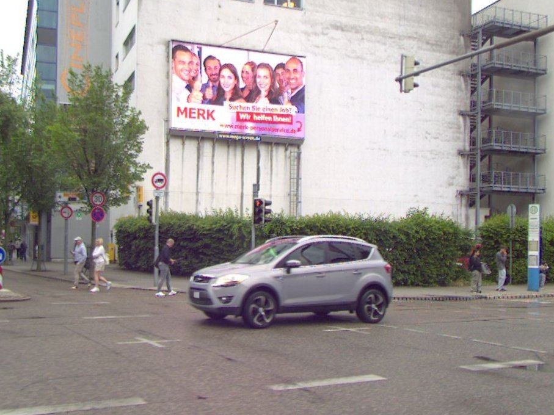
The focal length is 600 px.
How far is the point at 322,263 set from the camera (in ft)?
38.9

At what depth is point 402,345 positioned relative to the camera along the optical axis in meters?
9.16

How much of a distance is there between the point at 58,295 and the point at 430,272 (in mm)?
15943

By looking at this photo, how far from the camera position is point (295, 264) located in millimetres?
11479

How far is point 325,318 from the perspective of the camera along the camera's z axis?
475 inches

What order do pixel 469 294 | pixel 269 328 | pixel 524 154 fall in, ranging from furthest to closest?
pixel 524 154 > pixel 469 294 > pixel 269 328

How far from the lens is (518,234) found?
94.3 feet

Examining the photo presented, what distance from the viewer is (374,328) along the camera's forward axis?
35.2 feet

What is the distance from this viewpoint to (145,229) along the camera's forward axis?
29.4 meters

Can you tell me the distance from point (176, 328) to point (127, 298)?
564 cm

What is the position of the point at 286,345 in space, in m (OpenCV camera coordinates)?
(0.13, 1.93, 8.76)

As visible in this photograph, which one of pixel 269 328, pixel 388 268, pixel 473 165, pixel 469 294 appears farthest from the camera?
pixel 473 165

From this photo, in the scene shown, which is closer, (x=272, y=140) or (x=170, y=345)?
(x=170, y=345)

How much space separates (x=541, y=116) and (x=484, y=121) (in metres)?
6.16

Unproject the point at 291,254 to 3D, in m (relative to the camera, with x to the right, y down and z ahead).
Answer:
(0.25, 0.86, 11.50)

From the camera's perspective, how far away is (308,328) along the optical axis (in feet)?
35.2

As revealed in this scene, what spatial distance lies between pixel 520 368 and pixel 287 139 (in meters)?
34.1

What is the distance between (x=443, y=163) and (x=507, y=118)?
9.19 m

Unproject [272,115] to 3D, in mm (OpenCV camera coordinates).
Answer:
(-380, -5771, 40187)

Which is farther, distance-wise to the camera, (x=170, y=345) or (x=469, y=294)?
(x=469, y=294)

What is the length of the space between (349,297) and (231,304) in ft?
8.23

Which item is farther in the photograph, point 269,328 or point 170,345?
point 269,328

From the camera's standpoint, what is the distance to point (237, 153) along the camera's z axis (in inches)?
1563
